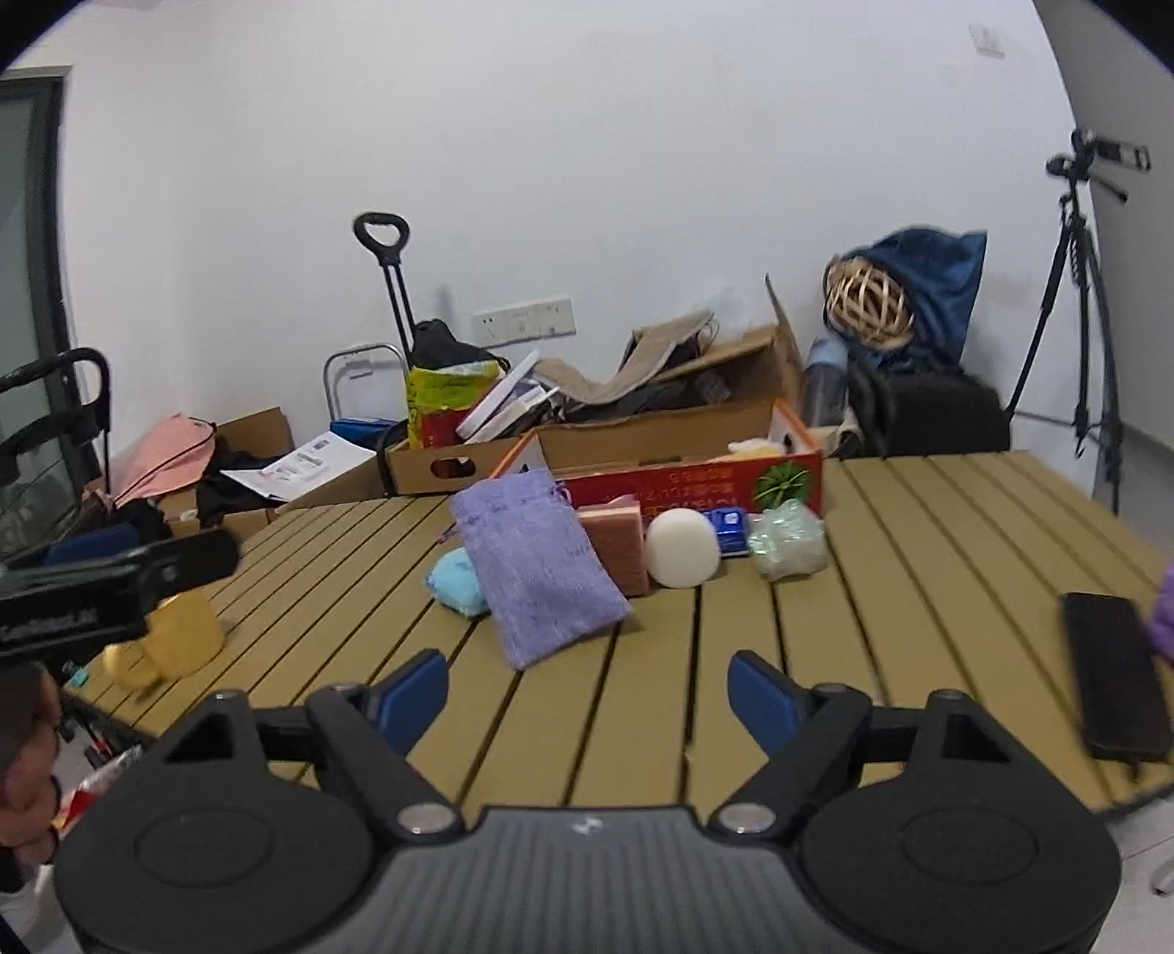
Q: How long is the purple pouch located at [540, 573] at its longest point, in centimeters? Number only.
A: 13.9
Q: Say how far the purple pouch located at [540, 573] is from the table located at [918, 529]. Use centimeters. Number only.
A: 34.9
Q: camera to the pink sponge located at [621, 544] distance pls
Use centimeters. Number only.
A: 42.8
Q: Quick check: the white round puff located at [683, 547] wider than 13 cm? Reply YES or NO.
A: NO.
Q: Quick check: width of the purple pouch located at [540, 573], in centimeters? Number only.
A: 8.7
Q: Estimate how far from the lens the red box located at [698, 481] is. Use centimeters. Number only.
A: 49.7
